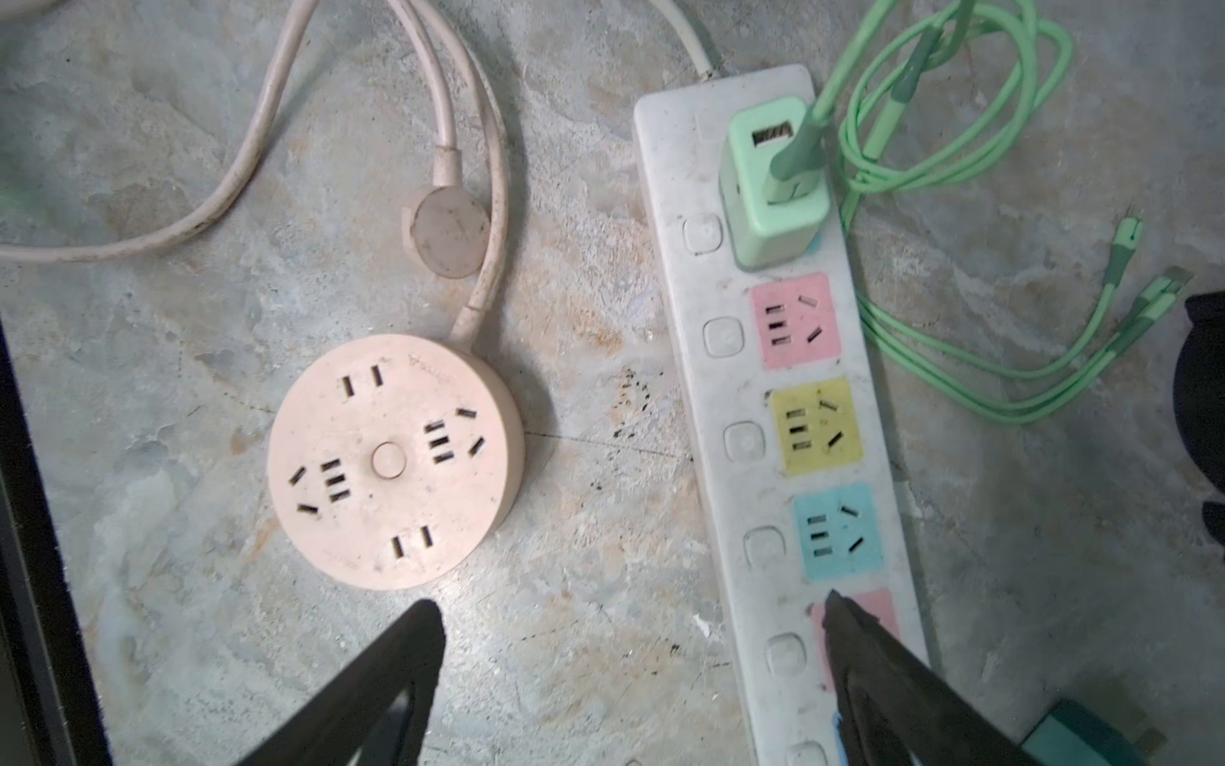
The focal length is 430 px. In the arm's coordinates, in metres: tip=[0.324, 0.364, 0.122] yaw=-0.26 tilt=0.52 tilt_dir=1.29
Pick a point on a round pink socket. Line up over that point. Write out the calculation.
Round pink socket: at (391, 457)
Spot straight below the gripper: (621, 501)
Offset right in the picture: about -0.096 m
Offset up in the picture: about 0.024 m
Picture right, in the arm's axes = (cos(yaw), sin(yaw)) = (cos(-0.26), sin(-0.26)) = (0.966, -0.257)
Picture up, in the arm's axes = (-sin(yaw), cos(yaw)) = (0.257, 0.966)
Move = offset right * picture right + offset up * picture up = -0.096 * (0.966, -0.257) + 0.024 * (0.257, 0.966) = (-0.087, 0.048) m
Goal = tip + move = (0.324, 0.364) + (-0.087, 0.048) = (0.237, 0.412) m
Length of the move = sqrt((-0.087)^2 + 0.048^2) = 0.099 m
Lined up before moving (within 0.02 m)? 0.099 >= 0.02, so no
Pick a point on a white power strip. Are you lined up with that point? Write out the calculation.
White power strip: at (677, 166)
Spot straight below the gripper: (621, 501)
Offset right in the picture: about 0.023 m
Offset up in the picture: about 0.138 m
Picture right, in the arm's axes = (cos(yaw), sin(yaw)) = (cos(-0.26), sin(-0.26)) = (0.966, -0.257)
Picture up, in the arm's axes = (-sin(yaw), cos(yaw)) = (0.257, 0.966)
Move = offset right * picture right + offset up * picture up = 0.023 * (0.966, -0.257) + 0.138 * (0.257, 0.966) = (0.058, 0.127) m
Goal = tip + move = (0.324, 0.364) + (0.058, 0.127) = (0.382, 0.491) m
Length of the move = sqrt(0.058^2 + 0.127^2) = 0.140 m
Lined up (within 0.02 m)? 0.140 >= 0.02, so no
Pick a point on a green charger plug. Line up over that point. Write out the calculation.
Green charger plug: at (765, 183)
Spot straight below the gripper: (621, 501)
Offset right in the picture: about 0.043 m
Offset up in the picture: about 0.107 m
Picture right, in the arm's axes = (cos(yaw), sin(yaw)) = (cos(-0.26), sin(-0.26)) = (0.966, -0.257)
Picture up, in the arm's axes = (-sin(yaw), cos(yaw)) = (0.257, 0.966)
Move = offset right * picture right + offset up * picture up = 0.043 * (0.966, -0.257) + 0.107 * (0.257, 0.966) = (0.069, 0.092) m
Goal = tip + move = (0.324, 0.364) + (0.069, 0.092) = (0.393, 0.456) m
Length of the move = sqrt(0.069^2 + 0.092^2) = 0.115 m
Lined up before moving (within 0.02 m)? 0.115 >= 0.02, so no
